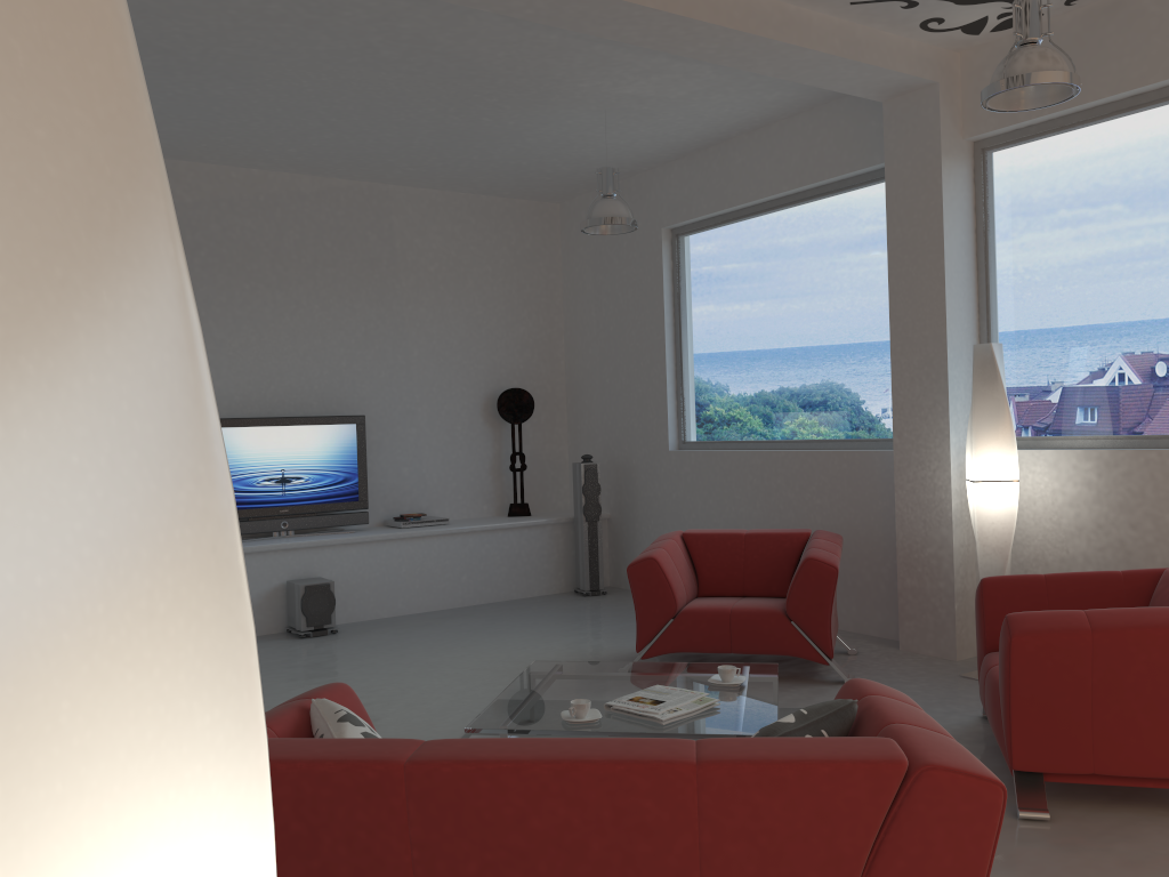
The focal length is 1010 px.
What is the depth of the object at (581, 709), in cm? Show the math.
Opposite edges: (560, 715), (601, 712)
Physical size ≈ 15.5 cm
Size in the image = sqrt((601 - 560)^2 + (715 - 712)^2) = 41 px
Depth = focal length * physical size / size in the image = 1010 * 15.5 / 41 = 381.8 cm
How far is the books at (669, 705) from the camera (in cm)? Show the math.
Opposite edges: (606, 703), (719, 707)
Physical size ≈ 44.5 cm
Size in the image = sqrt((719 - 606)^2 + (707 - 703)^2) = 113 px
Depth = focal length * physical size / size in the image = 1010 * 44.5 / 113 = 397.7 cm
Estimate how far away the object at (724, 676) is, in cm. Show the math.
Opposite edges: (710, 676), (746, 679)
Physical size ≈ 15.7 cm
Size in the image = sqrt((746 - 710)^2 + (679 - 676)^2) = 36 px
Depth = focal length * physical size / size in the image = 1010 * 15.7 / 36 = 440.5 cm
